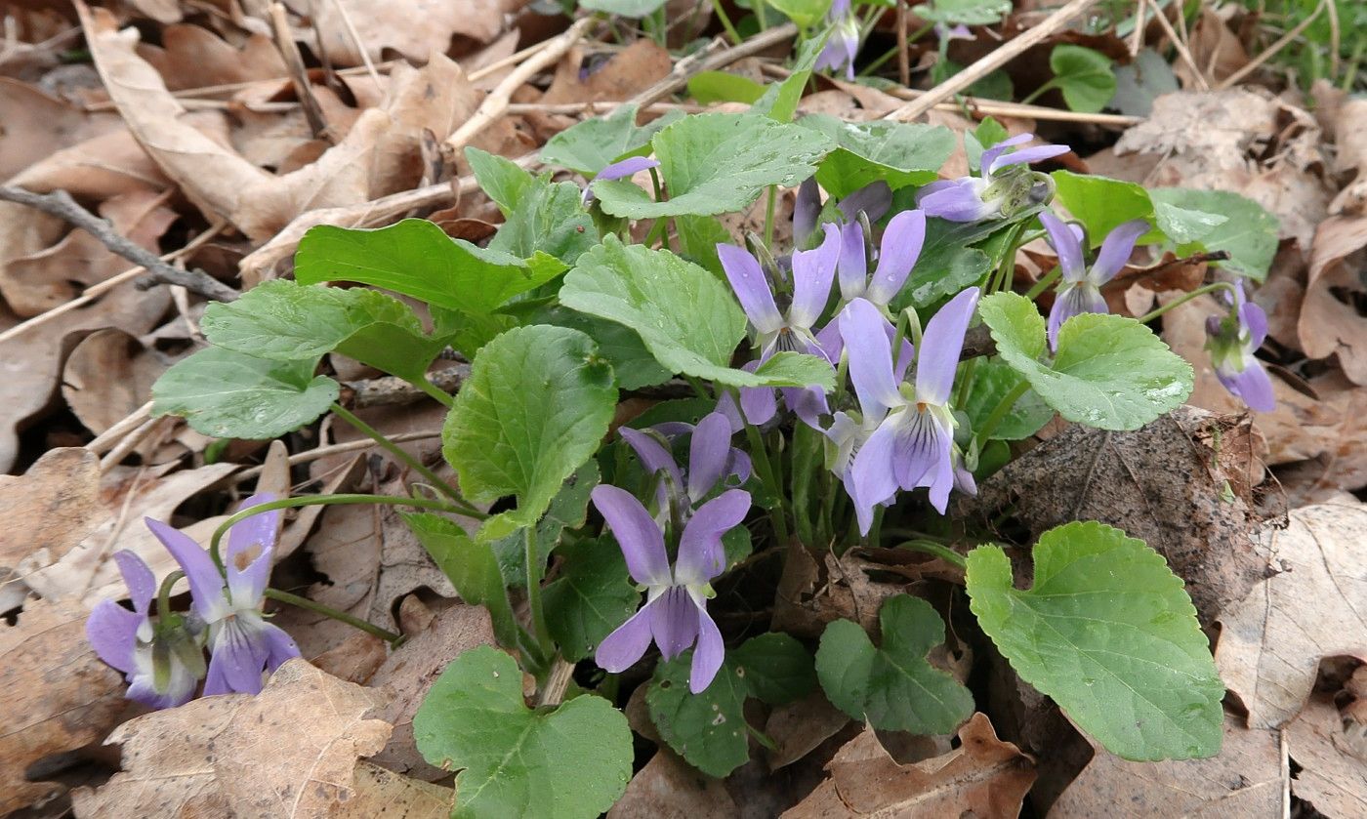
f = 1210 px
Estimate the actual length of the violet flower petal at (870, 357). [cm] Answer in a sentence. At its longest, the violet flower petal at (870, 357) measures roughly 1.3 cm.
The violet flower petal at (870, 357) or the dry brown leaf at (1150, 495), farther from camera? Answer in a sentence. Looking at the violet flower petal at (870, 357) and the dry brown leaf at (1150, 495), the one further back is the dry brown leaf.
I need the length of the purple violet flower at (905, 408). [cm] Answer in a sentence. The longest side of the purple violet flower at (905, 408) is approximately 2.8 cm.
